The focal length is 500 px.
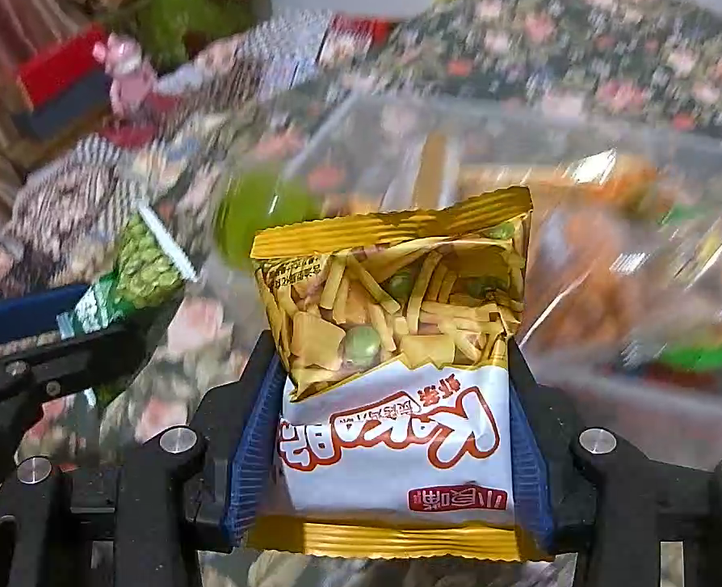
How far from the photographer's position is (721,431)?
14.4 centimetres

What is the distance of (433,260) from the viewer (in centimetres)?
9.9

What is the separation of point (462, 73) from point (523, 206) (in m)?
0.471

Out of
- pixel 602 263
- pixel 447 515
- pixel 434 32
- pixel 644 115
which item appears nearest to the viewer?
pixel 447 515

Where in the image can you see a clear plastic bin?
(640, 399)

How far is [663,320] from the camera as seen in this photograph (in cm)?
14.9

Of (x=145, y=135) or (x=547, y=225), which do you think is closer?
(x=547, y=225)

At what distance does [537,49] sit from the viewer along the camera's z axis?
20.40 inches

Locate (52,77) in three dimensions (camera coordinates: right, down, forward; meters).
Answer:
(-0.729, -0.472, 0.923)

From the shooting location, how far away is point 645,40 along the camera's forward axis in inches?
19.55

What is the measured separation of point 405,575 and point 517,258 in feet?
0.500

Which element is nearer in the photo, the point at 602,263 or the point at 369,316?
the point at 369,316

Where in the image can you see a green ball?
(257, 215)

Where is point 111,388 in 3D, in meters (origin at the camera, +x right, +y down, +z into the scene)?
(-0.086, 0.035, 0.156)

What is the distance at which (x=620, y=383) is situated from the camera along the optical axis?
0.151m

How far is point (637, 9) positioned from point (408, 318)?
27.38 inches

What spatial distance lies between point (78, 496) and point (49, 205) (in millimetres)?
887

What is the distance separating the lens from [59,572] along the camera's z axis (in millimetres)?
57

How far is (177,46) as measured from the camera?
1.391 metres
